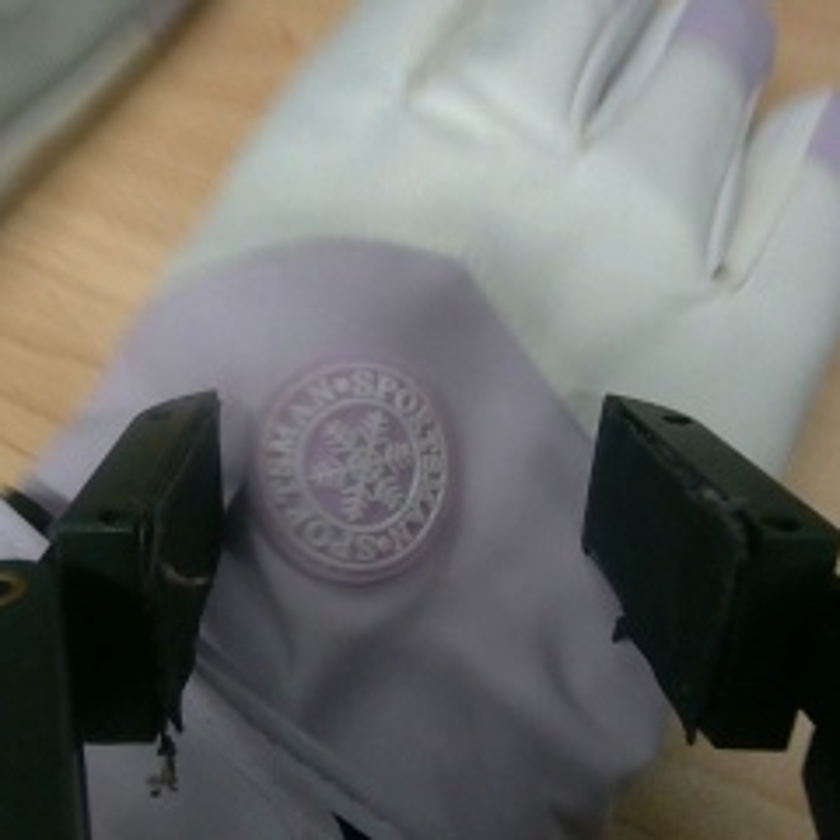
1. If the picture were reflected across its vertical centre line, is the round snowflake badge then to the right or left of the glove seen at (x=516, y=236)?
Right
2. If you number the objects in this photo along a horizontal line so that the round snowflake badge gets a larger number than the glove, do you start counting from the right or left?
Right
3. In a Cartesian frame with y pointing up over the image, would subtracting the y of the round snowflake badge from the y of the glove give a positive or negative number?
Positive
